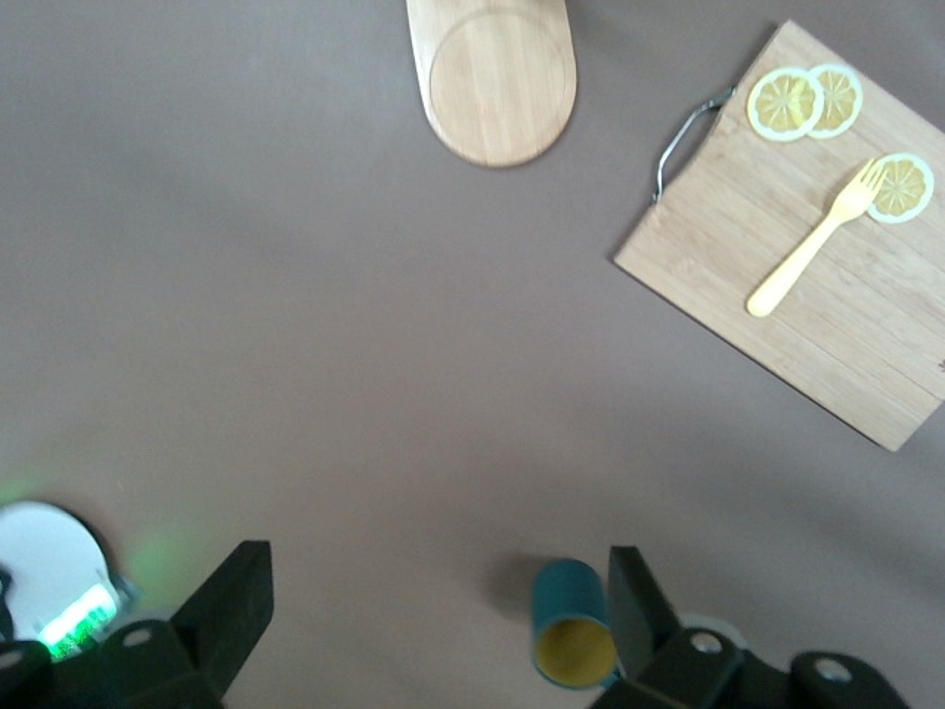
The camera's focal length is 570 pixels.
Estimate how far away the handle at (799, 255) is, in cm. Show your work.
Actual span ≈ 10.4 cm
Edge pixels: (753, 314), (830, 217)
Span in pixels = √((830 - 753)² + (314 - 217)²) = 124 px
Distance = focal length · actual span / span in pixels = 570 · 10.4 / 124 = 47.8 cm
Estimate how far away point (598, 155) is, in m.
0.518
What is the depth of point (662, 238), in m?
0.514
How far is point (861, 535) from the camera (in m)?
0.582
